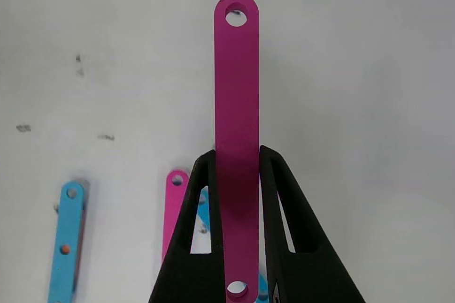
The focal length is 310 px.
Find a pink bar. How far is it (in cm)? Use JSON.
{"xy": [174, 190], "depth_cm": 26.5}
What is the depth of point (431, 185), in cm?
27.7
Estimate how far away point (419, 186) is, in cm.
27.7
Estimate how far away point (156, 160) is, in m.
0.278
